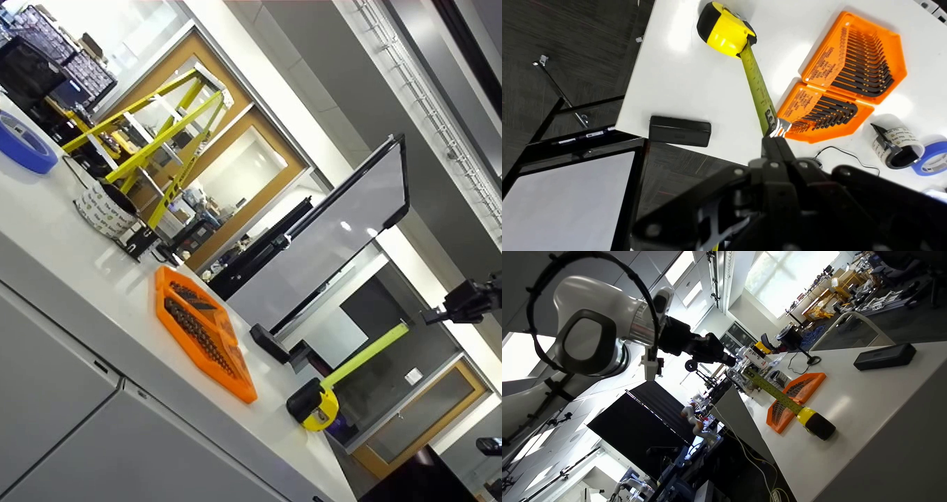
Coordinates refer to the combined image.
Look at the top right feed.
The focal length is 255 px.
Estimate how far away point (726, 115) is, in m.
0.534
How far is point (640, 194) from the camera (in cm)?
91.8
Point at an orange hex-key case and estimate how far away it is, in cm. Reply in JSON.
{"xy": [894, 52], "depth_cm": 45.4}
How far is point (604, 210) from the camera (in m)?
0.876
